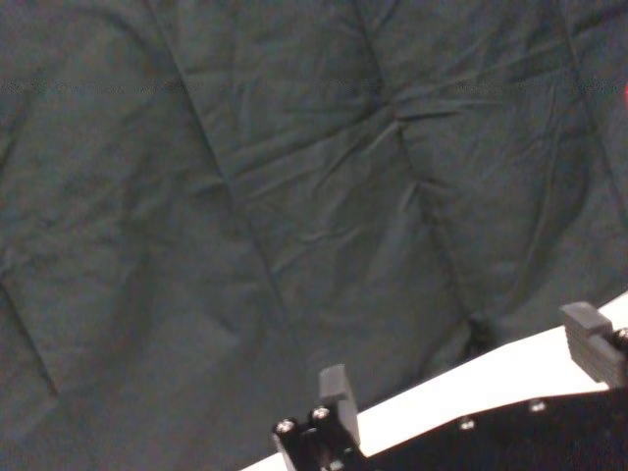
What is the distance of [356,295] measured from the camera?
56.4cm

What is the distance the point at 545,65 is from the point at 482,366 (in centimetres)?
29.3

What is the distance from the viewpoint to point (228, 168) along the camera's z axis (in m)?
0.508

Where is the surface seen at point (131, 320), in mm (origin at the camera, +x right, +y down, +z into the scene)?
(-163, 64, 512)

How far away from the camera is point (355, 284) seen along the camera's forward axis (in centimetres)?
56.2

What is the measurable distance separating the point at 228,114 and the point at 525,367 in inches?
13.80

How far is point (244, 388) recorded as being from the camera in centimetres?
55.0

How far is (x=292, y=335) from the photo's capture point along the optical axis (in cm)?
55.2

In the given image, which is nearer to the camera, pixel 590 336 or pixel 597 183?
pixel 590 336

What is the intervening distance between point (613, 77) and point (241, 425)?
48.3 centimetres

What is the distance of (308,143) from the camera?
0.525m

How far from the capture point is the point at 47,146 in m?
0.472

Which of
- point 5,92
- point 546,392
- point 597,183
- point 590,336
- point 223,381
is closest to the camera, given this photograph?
point 590,336

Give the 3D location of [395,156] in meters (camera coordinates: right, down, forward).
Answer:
(0.071, -0.085, 0.561)

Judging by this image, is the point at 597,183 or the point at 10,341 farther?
the point at 597,183

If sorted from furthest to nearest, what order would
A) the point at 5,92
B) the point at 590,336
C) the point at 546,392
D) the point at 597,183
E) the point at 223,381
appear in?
1. the point at 597,183
2. the point at 223,381
3. the point at 546,392
4. the point at 5,92
5. the point at 590,336

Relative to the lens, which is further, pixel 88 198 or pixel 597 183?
pixel 597 183

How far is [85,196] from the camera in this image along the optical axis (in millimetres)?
485

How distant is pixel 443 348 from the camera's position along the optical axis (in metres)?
0.611

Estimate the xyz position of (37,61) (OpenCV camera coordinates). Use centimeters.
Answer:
(-21.9, -14.3, 46.1)

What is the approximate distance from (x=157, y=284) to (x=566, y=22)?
1.456 ft

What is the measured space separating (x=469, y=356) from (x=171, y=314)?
30.9 centimetres

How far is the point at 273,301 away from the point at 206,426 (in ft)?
0.427
